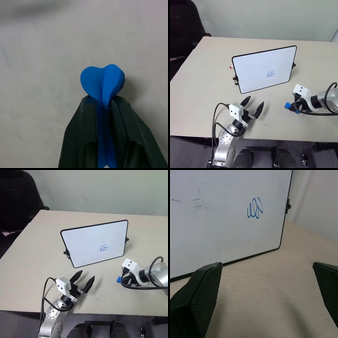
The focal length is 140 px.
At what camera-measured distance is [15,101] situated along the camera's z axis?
0.138m

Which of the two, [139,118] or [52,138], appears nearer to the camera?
[139,118]

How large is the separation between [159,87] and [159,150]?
63 mm

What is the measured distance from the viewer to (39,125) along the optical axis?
13.1 cm

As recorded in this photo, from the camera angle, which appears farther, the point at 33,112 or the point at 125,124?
the point at 33,112

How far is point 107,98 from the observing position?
8.7 cm

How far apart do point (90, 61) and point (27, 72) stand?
0.065m

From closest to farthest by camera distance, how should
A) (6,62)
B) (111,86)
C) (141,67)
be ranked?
(111,86) < (141,67) < (6,62)

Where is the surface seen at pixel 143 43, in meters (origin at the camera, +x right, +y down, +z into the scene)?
(0.051, -0.035, 0.117)

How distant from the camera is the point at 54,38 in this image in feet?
0.444

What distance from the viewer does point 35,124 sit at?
0.432 ft

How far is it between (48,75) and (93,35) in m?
0.056

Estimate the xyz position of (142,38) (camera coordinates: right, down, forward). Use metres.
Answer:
(0.051, -0.040, 0.118)

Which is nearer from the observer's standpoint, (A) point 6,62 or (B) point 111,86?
(B) point 111,86

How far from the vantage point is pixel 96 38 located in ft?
0.417

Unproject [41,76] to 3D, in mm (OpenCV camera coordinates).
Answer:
(-41, -7, 135)

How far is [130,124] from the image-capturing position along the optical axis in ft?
0.214

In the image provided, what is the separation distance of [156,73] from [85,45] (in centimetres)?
6.6

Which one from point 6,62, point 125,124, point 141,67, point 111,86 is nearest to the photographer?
point 125,124

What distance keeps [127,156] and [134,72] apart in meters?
0.072

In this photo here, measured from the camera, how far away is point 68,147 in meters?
0.059

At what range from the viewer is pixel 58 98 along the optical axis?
0.129 metres

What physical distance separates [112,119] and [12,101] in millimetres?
107
